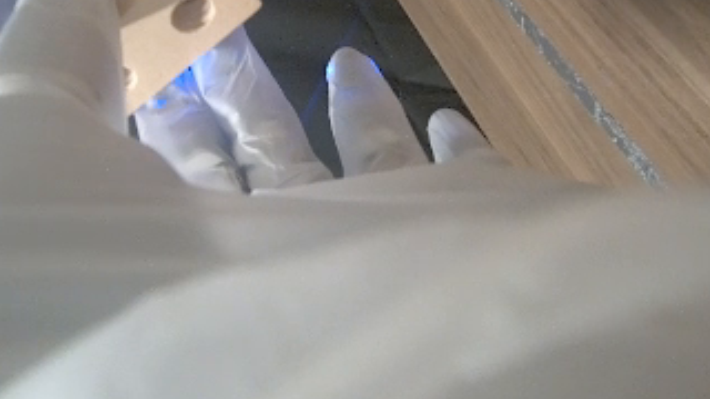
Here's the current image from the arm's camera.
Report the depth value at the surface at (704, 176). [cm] 21.2 cm
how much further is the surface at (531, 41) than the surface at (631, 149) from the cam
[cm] 4.2 cm
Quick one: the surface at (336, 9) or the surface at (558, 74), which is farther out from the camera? the surface at (336, 9)
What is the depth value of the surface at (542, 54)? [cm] 29.6 cm
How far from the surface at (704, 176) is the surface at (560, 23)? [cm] 8.9 cm
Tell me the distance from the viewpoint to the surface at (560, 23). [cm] 25.3 cm
